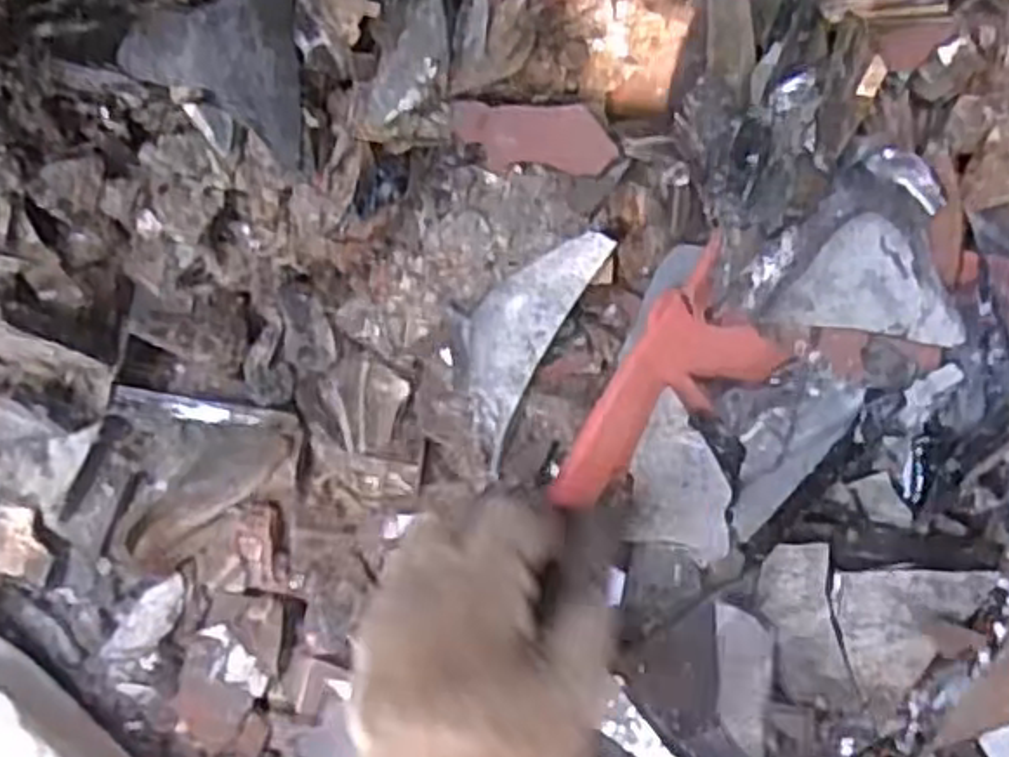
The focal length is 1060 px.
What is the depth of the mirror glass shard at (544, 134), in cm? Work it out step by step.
Opposite edges: (455, 137), (614, 140)
True size ≈ 7.6 cm
Apparent size = √((614 − 455)² + (140 − 137)²) = 159 px
Depth = focal length × true size ÷ apparent size = 1060 × 7.6 ÷ 159 = 50.7 cm
